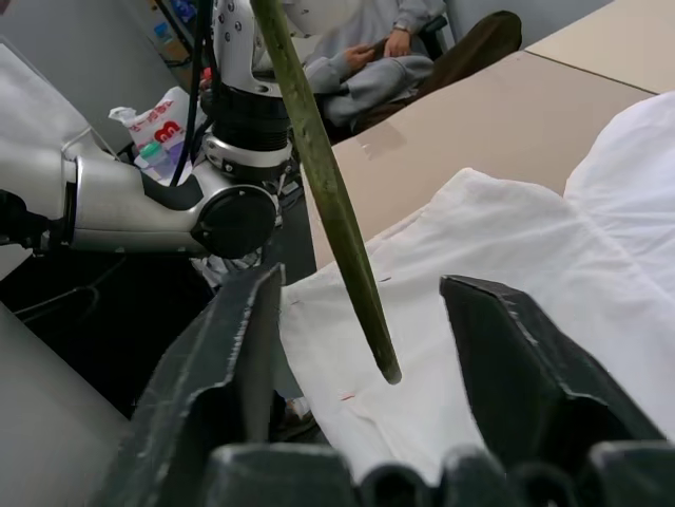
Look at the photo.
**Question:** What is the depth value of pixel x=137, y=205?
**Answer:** 28.2 centimetres

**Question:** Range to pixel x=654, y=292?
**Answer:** 24.1 centimetres

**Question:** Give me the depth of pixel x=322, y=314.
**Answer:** 35.7 centimetres

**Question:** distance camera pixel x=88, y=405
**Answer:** 24.1 centimetres

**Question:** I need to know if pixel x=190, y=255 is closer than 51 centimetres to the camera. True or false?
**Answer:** true

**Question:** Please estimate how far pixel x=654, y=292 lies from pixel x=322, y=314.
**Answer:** 23.1 centimetres

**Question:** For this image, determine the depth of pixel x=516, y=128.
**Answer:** 47.5 centimetres

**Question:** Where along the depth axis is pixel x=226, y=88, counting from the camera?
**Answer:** 26.9 centimetres

